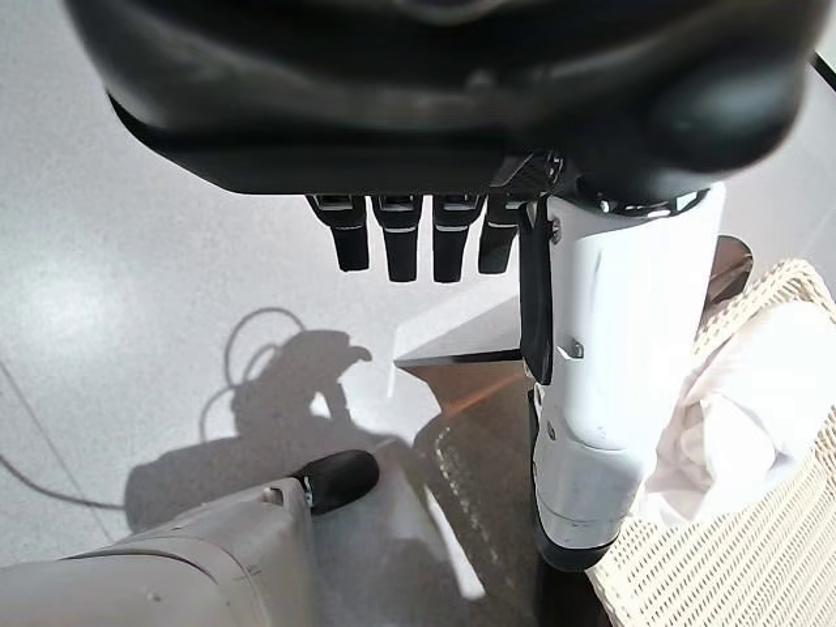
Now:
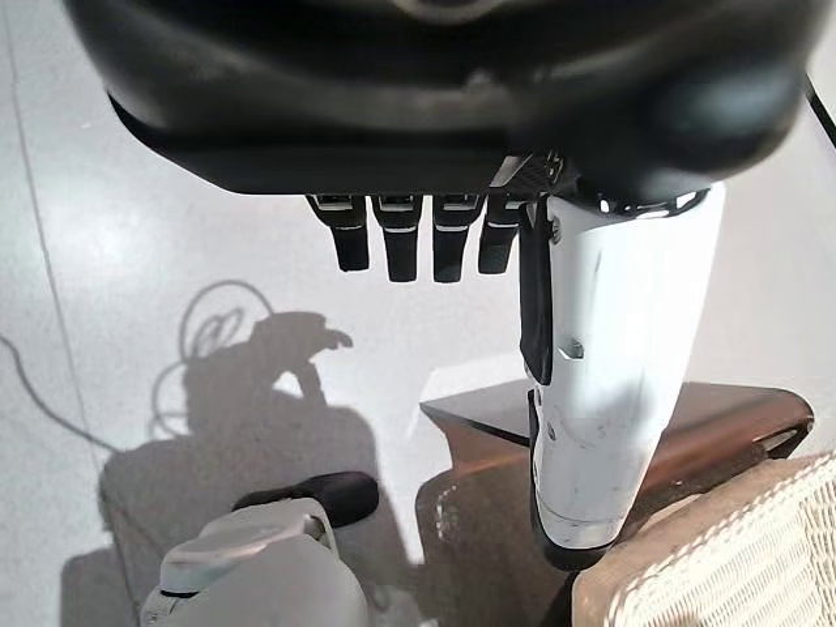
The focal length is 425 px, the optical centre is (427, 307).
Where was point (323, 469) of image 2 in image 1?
[316, 452]
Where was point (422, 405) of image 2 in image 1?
[396, 361]
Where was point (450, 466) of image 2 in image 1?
[439, 411]
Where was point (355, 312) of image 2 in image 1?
[304, 293]
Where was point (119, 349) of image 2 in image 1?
[78, 392]
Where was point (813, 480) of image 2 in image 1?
[745, 308]
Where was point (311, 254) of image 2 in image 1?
[242, 249]
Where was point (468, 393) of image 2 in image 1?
[438, 339]
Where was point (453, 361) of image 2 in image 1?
[415, 312]
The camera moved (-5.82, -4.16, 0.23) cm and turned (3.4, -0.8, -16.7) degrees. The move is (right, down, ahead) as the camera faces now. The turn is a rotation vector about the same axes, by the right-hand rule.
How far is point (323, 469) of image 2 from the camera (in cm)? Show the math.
In image 1: (316, 452)
Lens distortion: small
Without the rotation = (316, 452) rotated by (-3.4, 0.8, 16.7) degrees = (279, 442)
Disparity in x = 279 - 323 = -44 px
Pixels from centre = 279 - 427 = -148 px
Depth = (focal length * move right - pixels from centre * move ahead) / disparity = (425 * (-5.82) - (-148) * 0.23) / (-44) = (-2473.5 - (-34.04)) / (-44) = -2439.46 / (-44) = 55.4 cm
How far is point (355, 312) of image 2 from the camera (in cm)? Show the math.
In image 1: (304, 293)
Lens distortion: small
Without the rotation = (304, 293) rotated by (-3.4, 0.8, 16.7) degrees = (316, 284)
Disparity in x = 316 - 355 = -39 px
Pixels from centre = 316 - 427 = -111 px
Depth = (focal length * move right - pixels from centre * move ahead) / disparity = (425 * (-5.82) - (-111) * 0.23) / (-39) = (-2473.5 - (-25.53)) / (-39) = -2447.97 / (-39) = 62.8 cm
